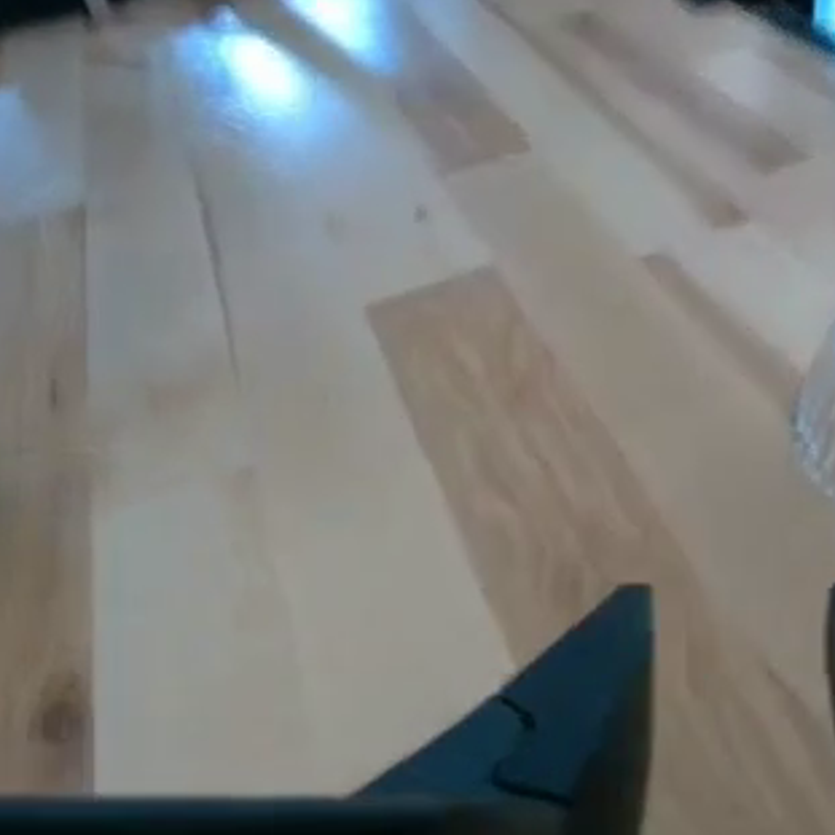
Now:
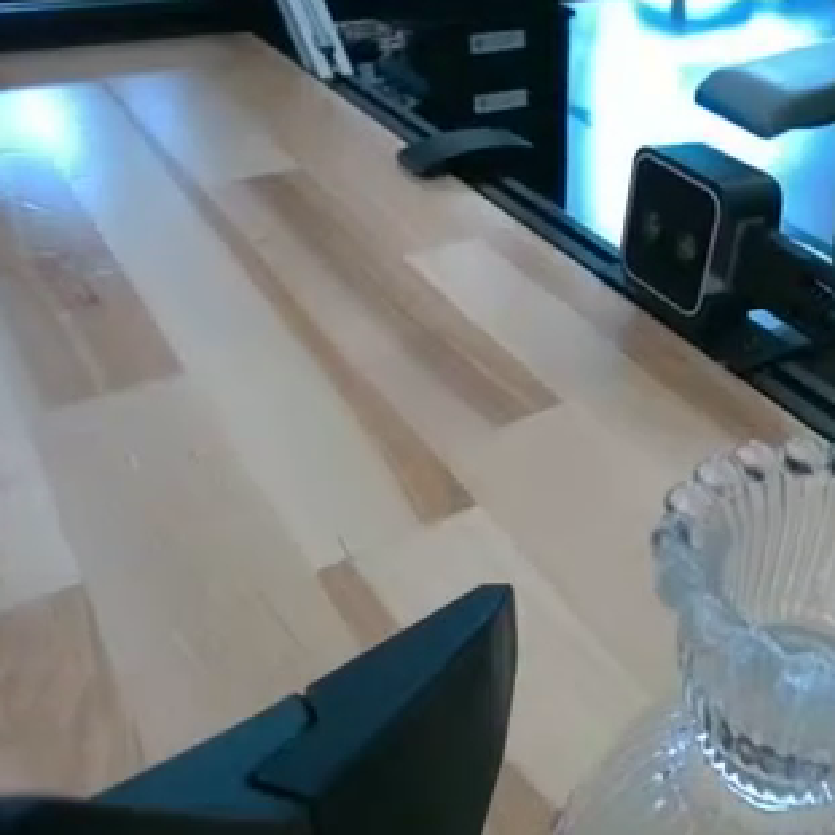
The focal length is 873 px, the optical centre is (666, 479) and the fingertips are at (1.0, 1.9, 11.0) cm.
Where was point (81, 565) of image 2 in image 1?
[491, 254]
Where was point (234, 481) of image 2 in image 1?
[580, 210]
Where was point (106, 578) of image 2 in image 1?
[509, 264]
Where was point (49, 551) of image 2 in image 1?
[468, 247]
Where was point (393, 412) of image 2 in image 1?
[687, 166]
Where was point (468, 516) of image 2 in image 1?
[745, 226]
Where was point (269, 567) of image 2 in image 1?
[610, 258]
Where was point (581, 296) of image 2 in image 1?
[829, 84]
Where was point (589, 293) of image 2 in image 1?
out of view
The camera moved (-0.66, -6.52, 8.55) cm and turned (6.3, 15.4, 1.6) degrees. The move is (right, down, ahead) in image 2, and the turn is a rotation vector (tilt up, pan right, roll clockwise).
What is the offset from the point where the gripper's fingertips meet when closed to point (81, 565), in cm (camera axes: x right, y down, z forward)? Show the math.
Same point in image 1: (491, 254)
Lens distortion: small
Corrected for the turn = (491, 254) rotated by (-6.3, -15.4, -1.6) degrees = (228, 347)
Disparity in y = 347 - 565 = -218 px
Pixels from centre = 347 - 479 = -132 px
Depth = (focal length * move down - pixels from centre * move ahead) / disparity = (873 * (-6.52) - (-132) * 8.55) / (-218) = (-5691.96 - (-1128.6)) / (-218) = -4563.36 / (-218) = 20.9 cm
Right of the camera ≈ -14.2 cm
Down from the camera ≈ 2.1 cm
Offset = (right, down, depth) - fingertips = (-14.2, 2.1, 20.9) - (1.0, 1.9, 11.0) = (-15.2, 0.2, 9.9) cm
Would the fingertips close on that exact spot? no
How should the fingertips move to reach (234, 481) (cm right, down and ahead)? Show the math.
Same point in image 1: (580, 210)
Lens distortion: small
Corrected for the turn = (580, 210) rotated by (-6.3, -15.4, -1.6) degrees = (330, 304)
Disparity in y = 304 - 481 = -177 px
Pixels from centre = 304 - 479 = -175 px
Depth = (focal length * move down - pixels from centre * move ahead) / disparity = (873 * (-6.52) - (-175) * 8.55) / (-177) = (-5691.96 - (-1496.25)) / (-177) = -4195.71 / (-177) = 23.7 cm
Right of the camera = (x - centre x) * depth / focal length = (234 - 666) * 23.7 / 873 = -11.7 cm
Down from the camera = (y - centre y) * depth / focal length = (481 - 479) * 23.7 / 873 = 0.1 cm
Offset = (right, down, depth) - fingertips = (-11.7, 0.1, 23.7) - (1.0, 1.9, 11.0) = (-12.7, -1.8, 12.7) cm
Would the fingertips close on that exact spot? no
